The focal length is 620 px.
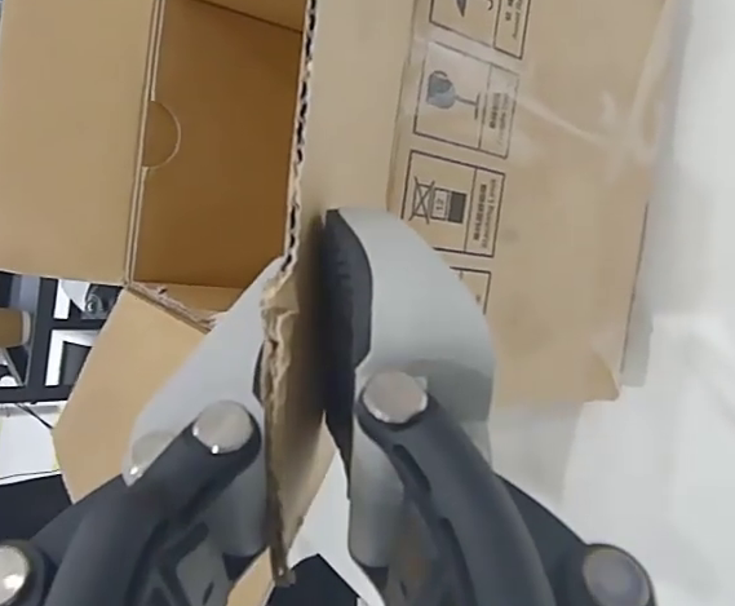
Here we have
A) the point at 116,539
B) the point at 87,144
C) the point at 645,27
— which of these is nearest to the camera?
the point at 116,539

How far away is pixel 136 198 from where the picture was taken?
404 mm

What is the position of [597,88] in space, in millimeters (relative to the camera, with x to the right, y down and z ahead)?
(93, -84, 249)

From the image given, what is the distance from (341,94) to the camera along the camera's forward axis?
0.395ft

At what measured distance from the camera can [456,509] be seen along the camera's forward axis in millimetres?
75

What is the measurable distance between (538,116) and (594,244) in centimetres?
7.1

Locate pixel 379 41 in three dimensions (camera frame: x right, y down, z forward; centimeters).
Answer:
(0.2, -5.6, 13.3)

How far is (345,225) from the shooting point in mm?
112

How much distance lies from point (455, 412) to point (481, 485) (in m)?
0.02

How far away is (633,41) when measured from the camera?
25.8cm

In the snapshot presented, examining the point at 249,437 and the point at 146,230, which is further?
the point at 146,230

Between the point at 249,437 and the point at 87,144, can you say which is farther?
the point at 87,144

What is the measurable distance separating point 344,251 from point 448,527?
5.0 centimetres

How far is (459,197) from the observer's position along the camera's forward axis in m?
0.21

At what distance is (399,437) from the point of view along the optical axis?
0.270 feet

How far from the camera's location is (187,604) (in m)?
0.08

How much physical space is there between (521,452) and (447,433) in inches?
12.95

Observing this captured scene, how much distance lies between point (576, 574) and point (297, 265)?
0.06m

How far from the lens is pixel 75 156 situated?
39.6 centimetres

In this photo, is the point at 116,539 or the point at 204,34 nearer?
the point at 116,539

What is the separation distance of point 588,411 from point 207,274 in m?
0.26

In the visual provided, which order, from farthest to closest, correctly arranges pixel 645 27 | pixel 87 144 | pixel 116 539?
pixel 87 144, pixel 645 27, pixel 116 539

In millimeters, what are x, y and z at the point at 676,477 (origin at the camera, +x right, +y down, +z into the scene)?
(150, 88, 321)
